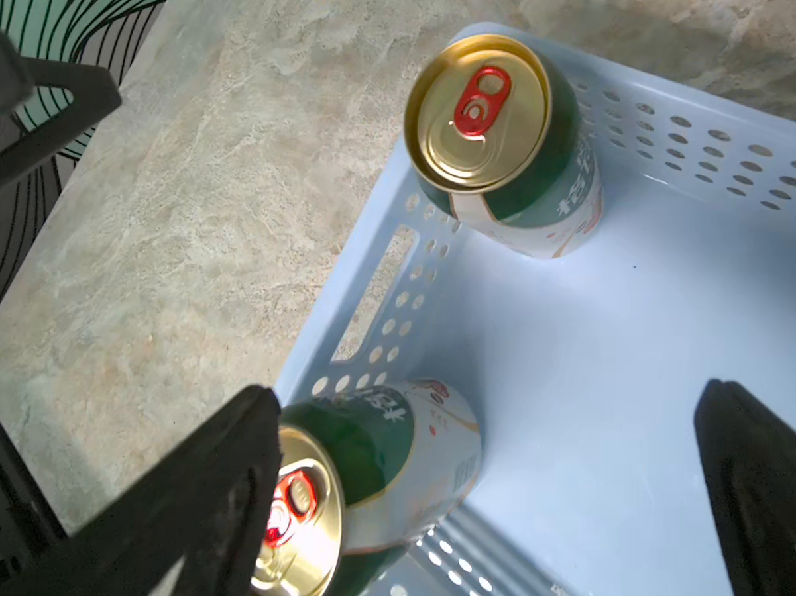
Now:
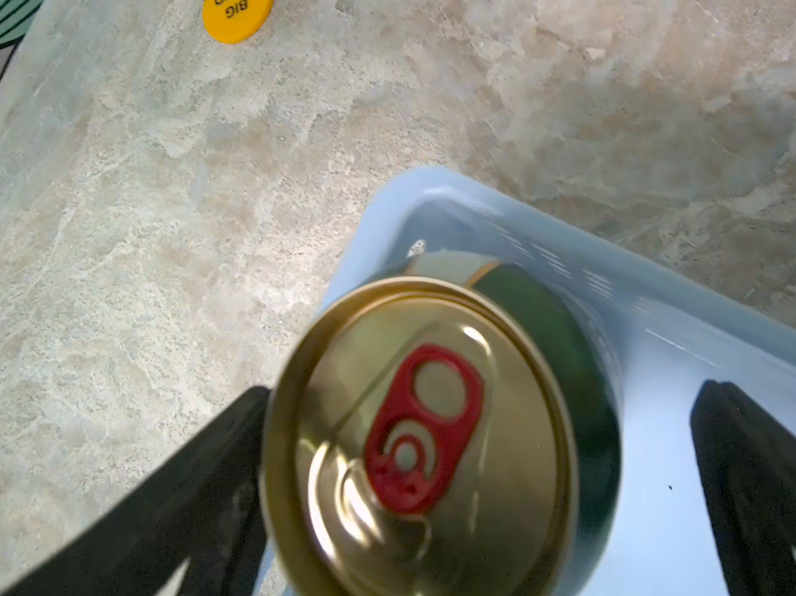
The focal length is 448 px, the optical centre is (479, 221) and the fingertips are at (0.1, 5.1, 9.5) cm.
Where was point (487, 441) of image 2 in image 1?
[513, 101]
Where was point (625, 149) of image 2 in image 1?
[615, 51]
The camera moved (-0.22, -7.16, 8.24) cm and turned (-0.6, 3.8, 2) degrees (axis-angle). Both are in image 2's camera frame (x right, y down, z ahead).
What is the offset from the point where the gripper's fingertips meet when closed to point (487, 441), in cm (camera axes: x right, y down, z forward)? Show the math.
Same point in image 1: (513, 101)
Lens distortion: small, but non-square pixels can throw off triangulation
Depth by eye ~ 7.2 cm
Right of the camera ~ 0.1 cm
Down from the camera ~ 3.3 cm
Offset = (right, down, depth) - fingertips = (0.1, 3.3, 7.2) - (0.1, 5.1, 9.5) = (0.0, -1.8, -2.3) cm
Between the fingers? no
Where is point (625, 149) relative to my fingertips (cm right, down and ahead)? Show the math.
Same point in image 1: (615, 51)
Lens distortion: small, but non-square pixels can throw off triangulation
Depth by eye ~ 18.7 cm
Right of the camera ~ 6.1 cm
Down from the camera ~ -2.8 cm
Offset = (right, down, depth) - fingertips = (6.1, -2.8, 18.7) - (0.1, 5.1, 9.5) = (6.0, -7.9, 9.2) cm
Between the fingers? no
